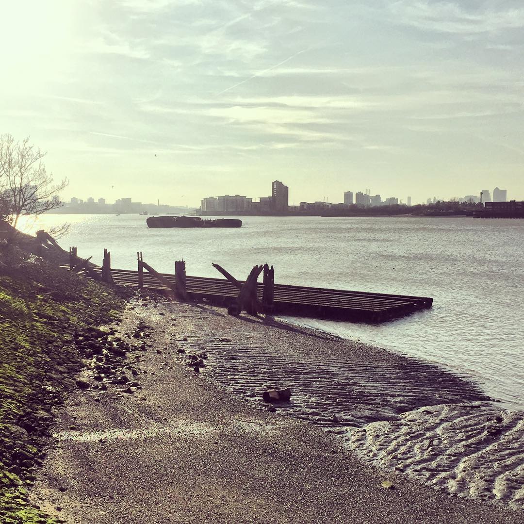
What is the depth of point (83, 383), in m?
12.059
